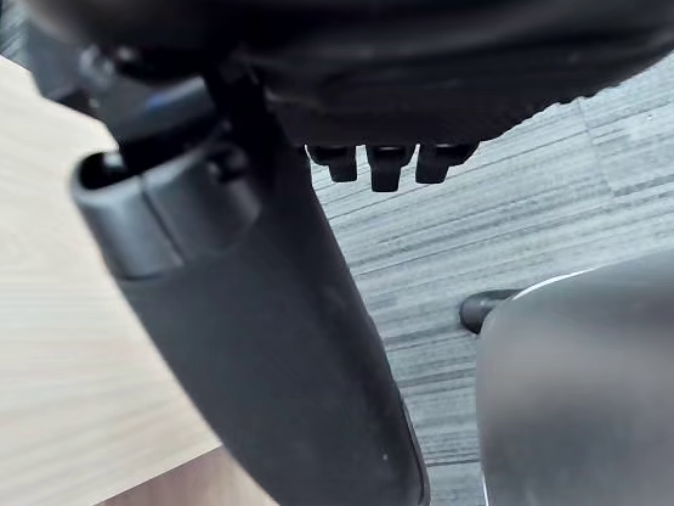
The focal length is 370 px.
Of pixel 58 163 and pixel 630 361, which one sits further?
pixel 58 163

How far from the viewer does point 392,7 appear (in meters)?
0.040

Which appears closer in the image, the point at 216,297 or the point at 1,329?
the point at 216,297

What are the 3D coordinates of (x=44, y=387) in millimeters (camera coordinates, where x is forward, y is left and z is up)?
(332, 261, -120)

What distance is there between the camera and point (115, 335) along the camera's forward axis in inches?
16.10

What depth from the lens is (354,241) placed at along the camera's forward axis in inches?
26.08

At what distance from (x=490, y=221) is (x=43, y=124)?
0.588 meters

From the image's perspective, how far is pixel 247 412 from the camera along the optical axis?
0.200 ft

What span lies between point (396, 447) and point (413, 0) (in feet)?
0.236

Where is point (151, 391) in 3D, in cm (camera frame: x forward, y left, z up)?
(43.0, 21.5, -16.0)

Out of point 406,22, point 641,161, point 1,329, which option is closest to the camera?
point 406,22

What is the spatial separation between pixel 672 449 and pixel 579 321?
0.052 metres

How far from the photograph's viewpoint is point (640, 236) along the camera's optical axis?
1.635 feet

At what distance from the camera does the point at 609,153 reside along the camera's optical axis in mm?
528

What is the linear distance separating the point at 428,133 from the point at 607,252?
577mm

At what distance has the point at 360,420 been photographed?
0.064 metres

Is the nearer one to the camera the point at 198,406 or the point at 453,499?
the point at 198,406

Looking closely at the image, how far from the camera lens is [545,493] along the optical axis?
12.0 cm

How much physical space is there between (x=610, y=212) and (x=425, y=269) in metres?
0.274

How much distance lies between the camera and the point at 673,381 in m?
0.116

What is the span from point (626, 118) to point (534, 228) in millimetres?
201

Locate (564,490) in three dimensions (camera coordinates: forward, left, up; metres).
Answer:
(0.117, -0.075, -0.078)

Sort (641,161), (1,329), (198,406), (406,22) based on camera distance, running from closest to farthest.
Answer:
1. (406,22)
2. (198,406)
3. (1,329)
4. (641,161)
